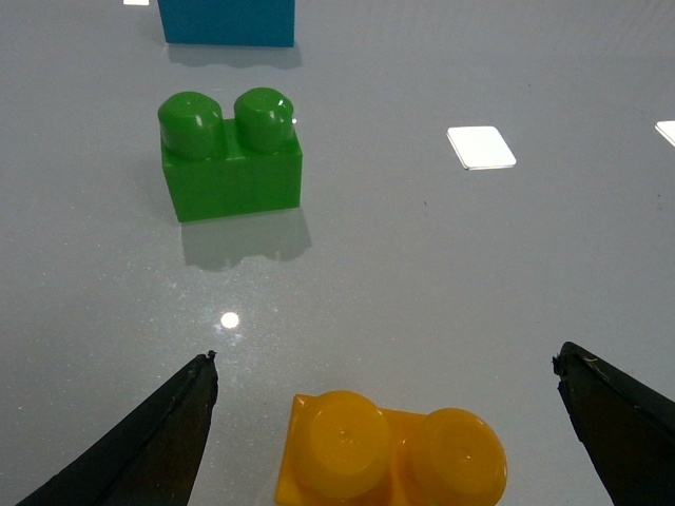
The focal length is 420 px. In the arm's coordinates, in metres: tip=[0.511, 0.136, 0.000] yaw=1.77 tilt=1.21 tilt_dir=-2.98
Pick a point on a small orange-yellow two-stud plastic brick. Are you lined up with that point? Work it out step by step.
Small orange-yellow two-stud plastic brick: pixel (391, 454)
Spot straight below the gripper: (357, 384)
Offset right in the picture: about 0.010 m
Offset up in the picture: about -0.016 m
Picture right, in the arm's axes = (cos(yaw), sin(yaw)) = (cos(1.77), sin(1.77)) = (-0.198, 0.980)
Picture up, in the arm's axes = (-sin(yaw), cos(yaw)) = (-0.980, -0.198)
Move = offset right * picture right + offset up * picture up = 0.010 * (-0.198, 0.980) + (-0.016) * (-0.980, -0.198) = (0.014, 0.013) m
New position = tip + move = (0.511, 0.136) + (0.014, 0.013) = (0.525, 0.149) m
Distance to move = sqrt(0.014^2 + 0.013^2) = 0.019 m
Lined up (within 0.02 m)? 0.019 < 0.02, so yes
